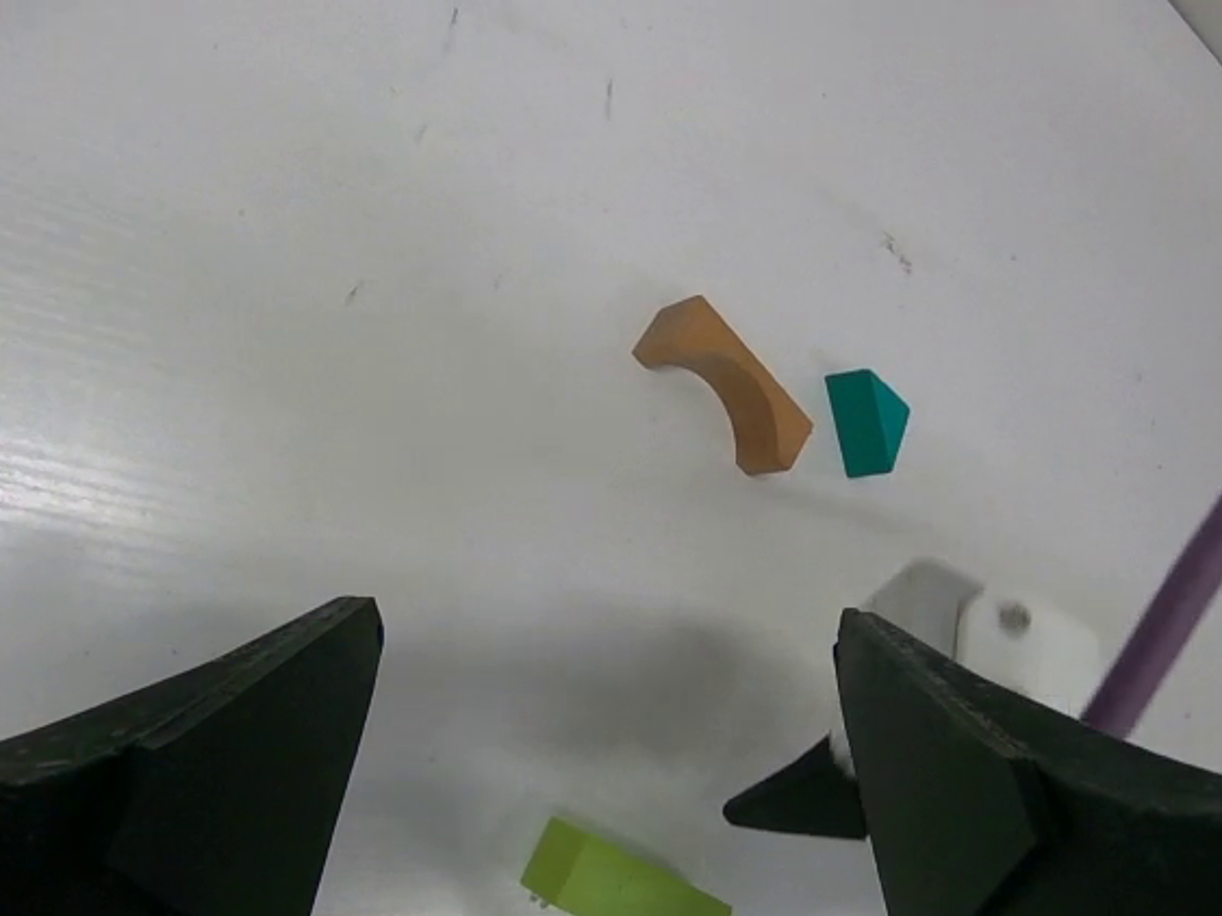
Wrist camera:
Operator: For a robot that picked up the green block located at x=626, y=891, which way would it carry it to reach the teal peaked block located at x=867, y=422, left or right in the frame?
Robot: right
Operator: Quick check: is the teal peaked block located at x=867, y=422 too wide for fingers that open to 6 centimeters?
Robot: no
Operator: If the robot picked up the green block located at x=626, y=891, which way would it have to carry it in the image to reach the tan arch block located at x=730, y=383, down or up?
Robot: up
Operator: Which vertical direction in the frame gets the teal peaked block located at x=867, y=422 over to the green block located at x=626, y=891?
Robot: down
